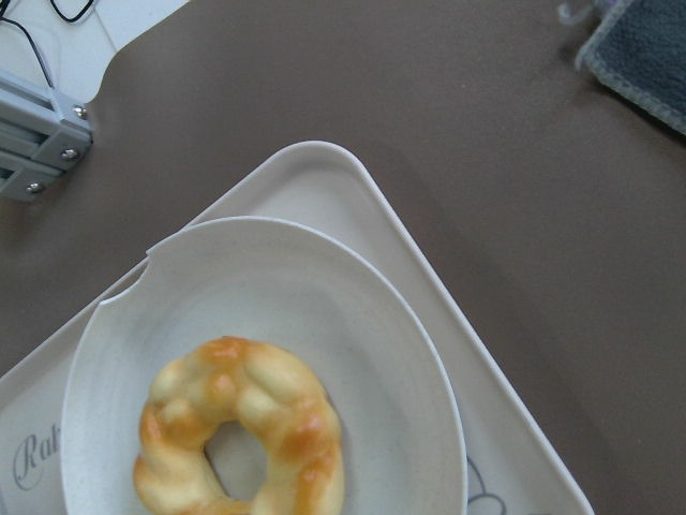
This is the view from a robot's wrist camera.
Operator: Check: pixel <604, 319> nearer than 40 centimeters to camera?
Robot: yes
Operator: Check: pixel <498, 367> nearer than 10 centimeters to camera?
Robot: no
Operator: Check: pixel <376, 460> nearer than 10 centimeters to camera?
Robot: no
Operator: Check: pixel <116, 283> nearer than 70 centimeters to camera?
Robot: yes
Operator: Check: pixel <373, 83> nearer than 15 centimeters to camera?
Robot: no
Operator: Check: pixel <107, 327> nearer than 50 centimeters to camera?
Robot: yes
